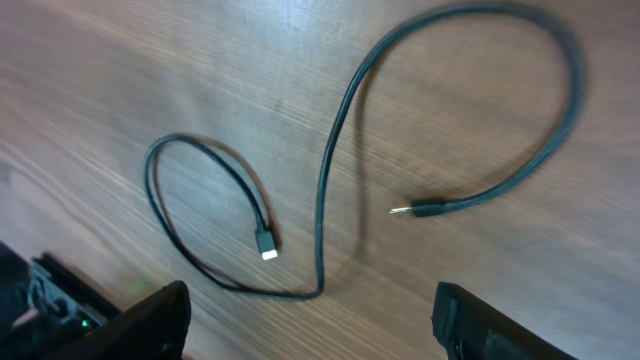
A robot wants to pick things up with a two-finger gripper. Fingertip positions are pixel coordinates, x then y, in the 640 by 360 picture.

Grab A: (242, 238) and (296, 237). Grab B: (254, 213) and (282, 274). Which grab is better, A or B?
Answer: A

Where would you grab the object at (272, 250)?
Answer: [[251, 234], [282, 232]]

